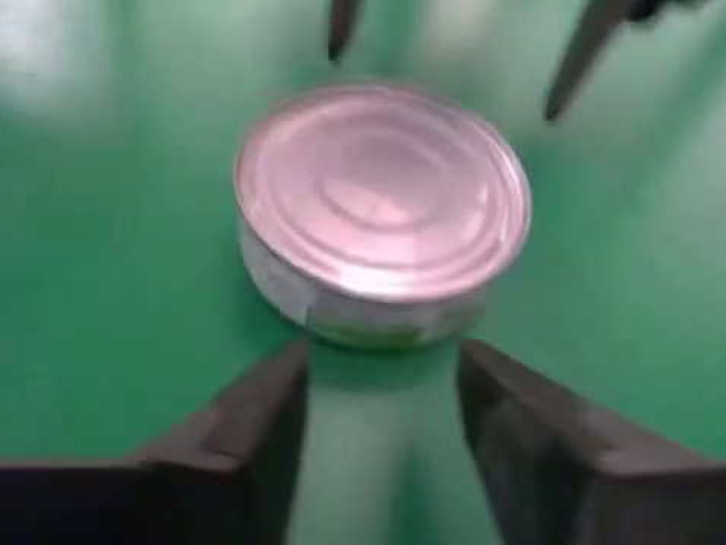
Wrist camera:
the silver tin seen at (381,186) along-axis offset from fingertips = 3.0 cm
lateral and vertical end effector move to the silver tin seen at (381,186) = left 0.0 cm, up 3.4 cm
